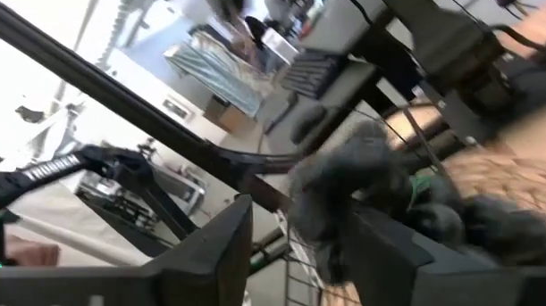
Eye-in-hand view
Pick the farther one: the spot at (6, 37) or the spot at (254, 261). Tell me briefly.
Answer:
It would be the spot at (254, 261).
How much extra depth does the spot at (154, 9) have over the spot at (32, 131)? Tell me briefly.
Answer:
Roughly 0.87 m.
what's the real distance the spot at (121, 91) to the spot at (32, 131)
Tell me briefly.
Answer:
About 4.67 m.
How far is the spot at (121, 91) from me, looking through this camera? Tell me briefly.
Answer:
0.43 m, roughly.
